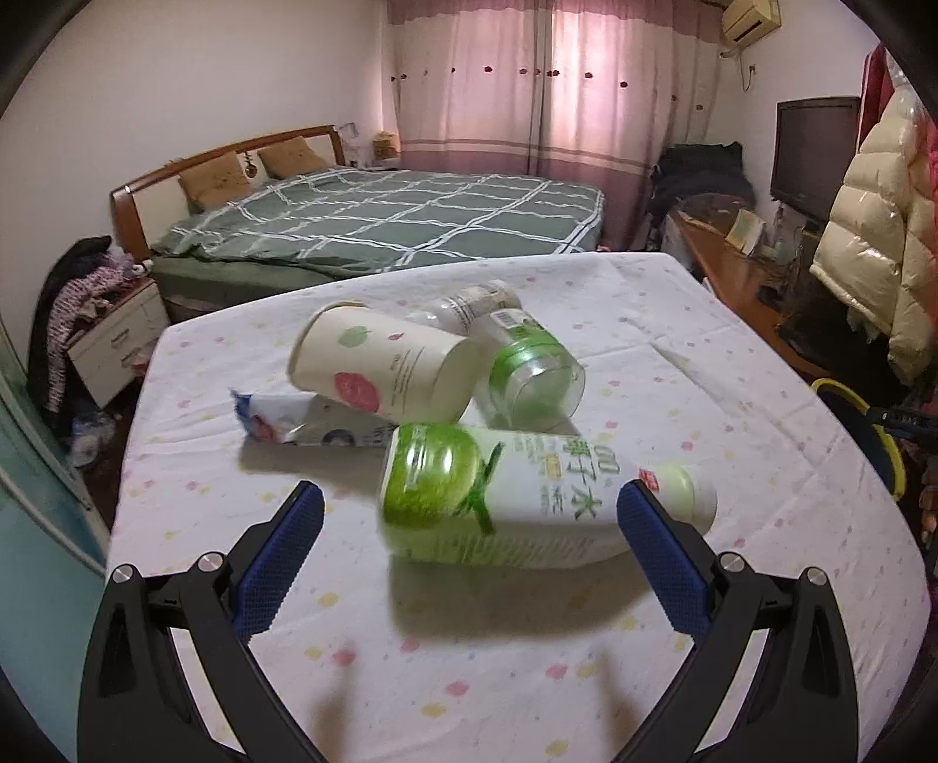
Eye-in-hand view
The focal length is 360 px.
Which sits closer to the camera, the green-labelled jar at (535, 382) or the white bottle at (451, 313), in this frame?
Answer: The green-labelled jar is nearer the lens.
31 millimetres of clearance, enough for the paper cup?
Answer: no
